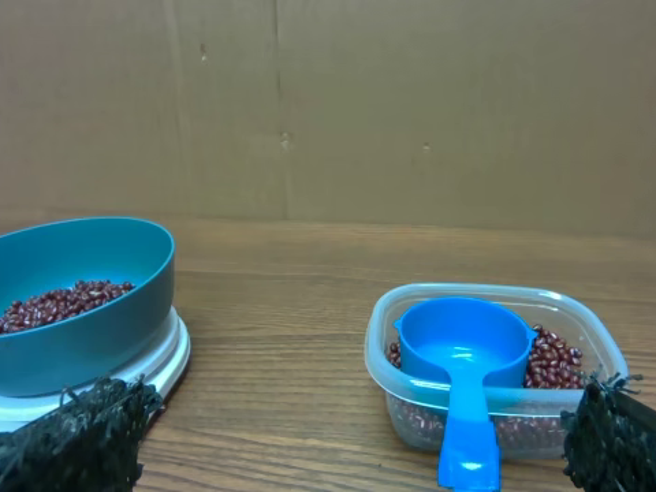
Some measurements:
The horizontal offset in the image from the tool tip to the blue scoop @ (x=466, y=339) is 7.7 cm to the right.
The straight-line distance between the gripper tips and the bowl @ (x=29, y=362) is 25.9 cm.
Counting only the direction the gripper points, the blue scoop @ (x=466, y=339) is ahead of the jaw tips by 20.4 cm.
